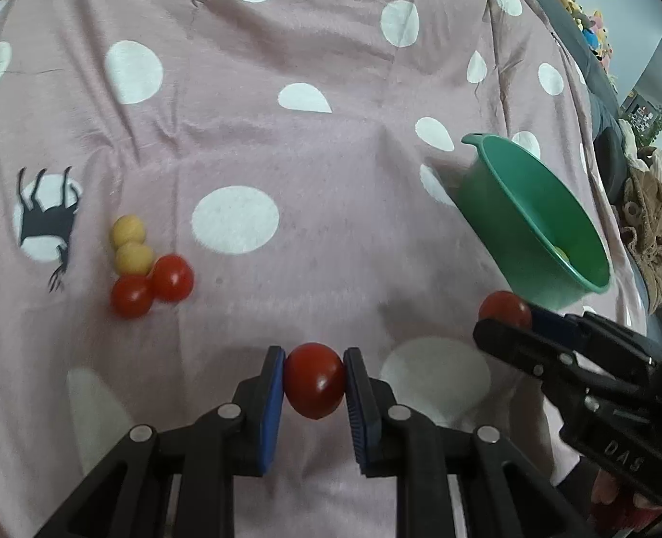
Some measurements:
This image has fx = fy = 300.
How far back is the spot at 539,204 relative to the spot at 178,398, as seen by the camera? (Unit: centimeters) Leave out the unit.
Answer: 19.3
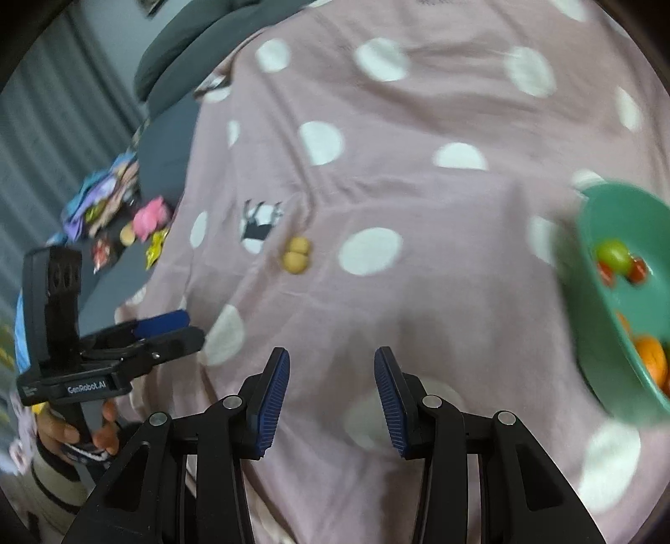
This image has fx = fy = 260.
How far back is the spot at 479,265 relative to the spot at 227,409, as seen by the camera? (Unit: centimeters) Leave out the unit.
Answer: 13.2
